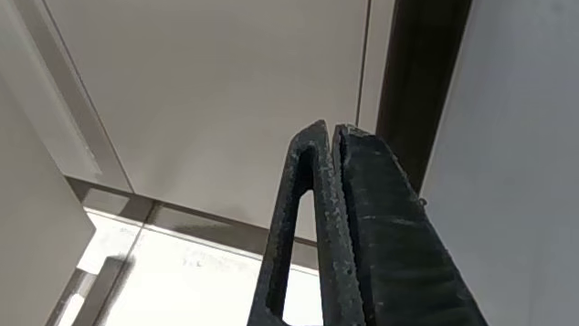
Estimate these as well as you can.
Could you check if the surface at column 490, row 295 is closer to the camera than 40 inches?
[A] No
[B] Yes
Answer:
[B] Yes
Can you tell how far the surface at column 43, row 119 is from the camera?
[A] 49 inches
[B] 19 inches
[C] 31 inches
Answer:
[C] 31 inches
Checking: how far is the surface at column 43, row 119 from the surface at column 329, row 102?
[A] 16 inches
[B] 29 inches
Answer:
[A] 16 inches
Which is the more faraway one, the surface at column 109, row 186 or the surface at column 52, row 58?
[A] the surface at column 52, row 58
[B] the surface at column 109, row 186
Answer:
[B] the surface at column 109, row 186
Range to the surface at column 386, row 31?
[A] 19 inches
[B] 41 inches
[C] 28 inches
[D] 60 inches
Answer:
[A] 19 inches
